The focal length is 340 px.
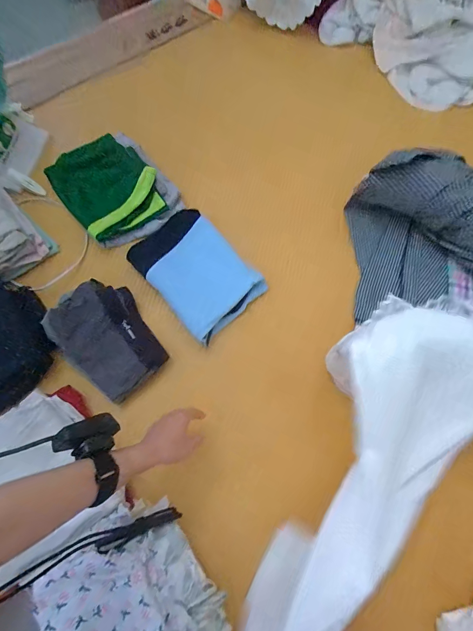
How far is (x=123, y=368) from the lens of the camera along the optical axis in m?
0.661

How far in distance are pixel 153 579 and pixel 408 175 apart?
0.815 meters

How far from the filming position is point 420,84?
2.975ft

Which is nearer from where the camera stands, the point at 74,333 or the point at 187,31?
the point at 74,333

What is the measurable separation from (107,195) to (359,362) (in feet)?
2.238

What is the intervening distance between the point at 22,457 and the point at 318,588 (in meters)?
0.383

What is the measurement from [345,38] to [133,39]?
612 mm

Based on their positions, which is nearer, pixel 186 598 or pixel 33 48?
pixel 186 598

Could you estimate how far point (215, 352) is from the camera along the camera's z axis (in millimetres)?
667

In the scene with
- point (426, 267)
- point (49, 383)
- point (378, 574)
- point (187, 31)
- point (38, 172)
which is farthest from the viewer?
point (187, 31)

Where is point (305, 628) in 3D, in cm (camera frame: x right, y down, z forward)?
(7.9, 35.8, 39.4)

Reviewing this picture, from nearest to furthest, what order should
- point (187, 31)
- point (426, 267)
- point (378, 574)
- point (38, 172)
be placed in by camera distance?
1. point (378, 574)
2. point (426, 267)
3. point (38, 172)
4. point (187, 31)

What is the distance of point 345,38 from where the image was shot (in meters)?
0.989

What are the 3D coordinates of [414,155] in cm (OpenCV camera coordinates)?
(33.9, -30.5, 65.6)

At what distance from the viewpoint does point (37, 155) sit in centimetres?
84.7

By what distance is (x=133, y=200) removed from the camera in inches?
30.07

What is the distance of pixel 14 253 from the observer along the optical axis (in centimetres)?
68.9

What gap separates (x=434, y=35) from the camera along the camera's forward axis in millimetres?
894

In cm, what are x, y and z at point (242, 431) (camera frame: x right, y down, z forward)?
(1.0, 20.6, 61.3)

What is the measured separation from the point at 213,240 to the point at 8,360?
20.46 inches

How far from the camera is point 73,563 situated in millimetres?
490

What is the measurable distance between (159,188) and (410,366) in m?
0.622

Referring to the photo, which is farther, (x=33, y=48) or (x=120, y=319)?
(x=33, y=48)
